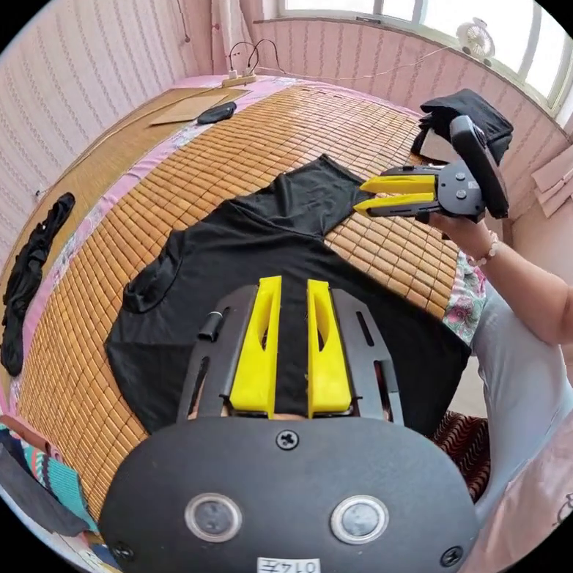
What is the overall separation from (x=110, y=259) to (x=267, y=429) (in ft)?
2.026

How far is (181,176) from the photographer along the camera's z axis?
0.518 metres

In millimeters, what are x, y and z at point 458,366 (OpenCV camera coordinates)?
(326, 156, 294)

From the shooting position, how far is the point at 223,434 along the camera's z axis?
0.156 ft

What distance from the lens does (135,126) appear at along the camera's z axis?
75.0 centimetres

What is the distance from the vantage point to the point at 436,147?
1.387 feet

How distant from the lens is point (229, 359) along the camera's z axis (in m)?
0.074

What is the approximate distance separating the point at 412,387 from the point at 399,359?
57 mm

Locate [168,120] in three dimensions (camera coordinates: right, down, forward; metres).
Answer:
(-0.580, -0.784, 0.695)

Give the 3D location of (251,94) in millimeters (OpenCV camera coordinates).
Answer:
(-180, -924, 729)

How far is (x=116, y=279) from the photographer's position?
411mm

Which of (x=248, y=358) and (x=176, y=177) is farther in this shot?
(x=176, y=177)

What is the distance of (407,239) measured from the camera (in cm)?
39.5

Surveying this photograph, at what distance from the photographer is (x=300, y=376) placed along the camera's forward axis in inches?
12.47

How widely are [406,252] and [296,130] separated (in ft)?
1.738

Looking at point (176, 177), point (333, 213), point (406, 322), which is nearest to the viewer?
point (406, 322)

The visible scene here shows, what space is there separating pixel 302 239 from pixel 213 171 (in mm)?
353

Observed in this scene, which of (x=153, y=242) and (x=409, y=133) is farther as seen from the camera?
(x=409, y=133)

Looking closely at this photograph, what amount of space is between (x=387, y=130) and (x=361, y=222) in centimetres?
49.2

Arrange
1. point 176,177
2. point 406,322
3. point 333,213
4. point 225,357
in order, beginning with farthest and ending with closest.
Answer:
point 176,177
point 333,213
point 406,322
point 225,357

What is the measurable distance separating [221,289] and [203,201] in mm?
248

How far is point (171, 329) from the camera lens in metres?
0.362

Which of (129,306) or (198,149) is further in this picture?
(198,149)
